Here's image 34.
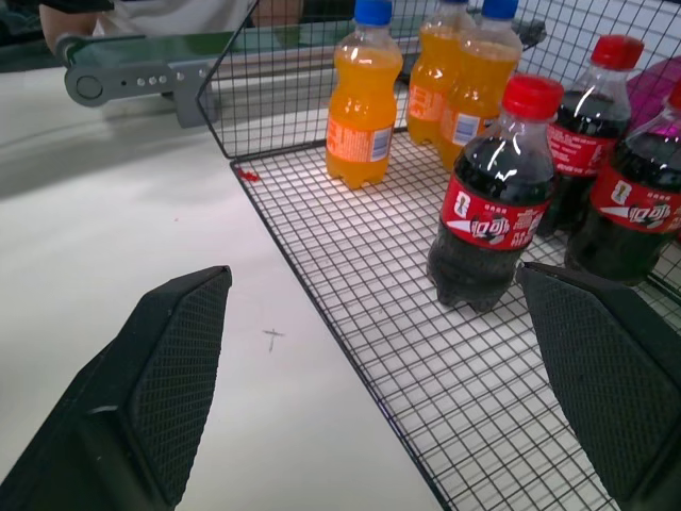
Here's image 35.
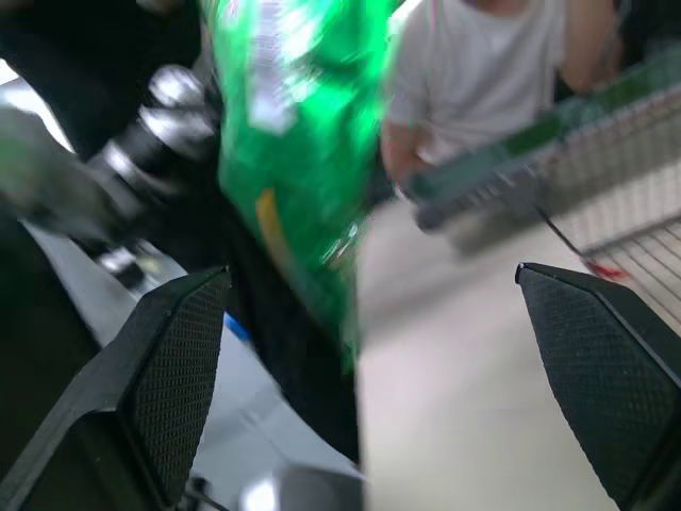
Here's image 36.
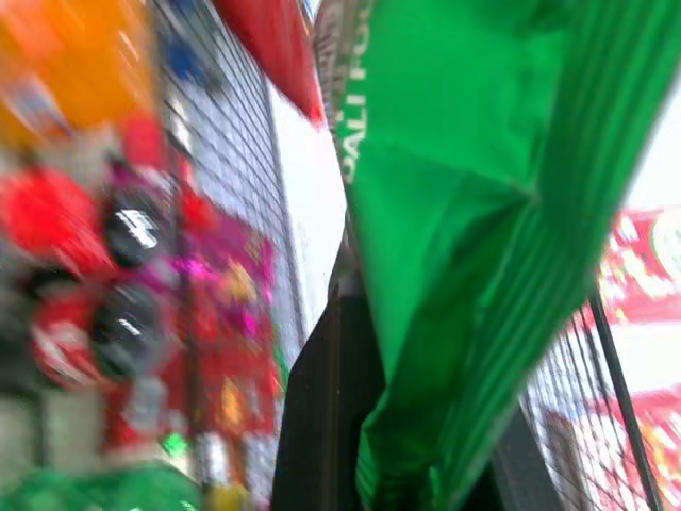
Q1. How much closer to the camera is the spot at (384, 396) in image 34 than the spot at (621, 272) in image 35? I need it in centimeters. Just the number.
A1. 9.0

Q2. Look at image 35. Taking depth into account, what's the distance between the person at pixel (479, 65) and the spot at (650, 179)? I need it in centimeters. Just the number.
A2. 51.8

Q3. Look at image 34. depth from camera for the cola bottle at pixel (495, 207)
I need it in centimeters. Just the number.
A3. 24.8

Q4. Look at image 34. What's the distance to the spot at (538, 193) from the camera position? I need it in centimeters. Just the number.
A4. 24.2

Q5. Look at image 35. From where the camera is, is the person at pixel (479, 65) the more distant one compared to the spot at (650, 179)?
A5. Yes.

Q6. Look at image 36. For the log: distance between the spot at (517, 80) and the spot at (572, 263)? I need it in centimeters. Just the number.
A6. 2.8

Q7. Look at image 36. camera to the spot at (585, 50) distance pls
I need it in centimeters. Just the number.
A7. 5.2

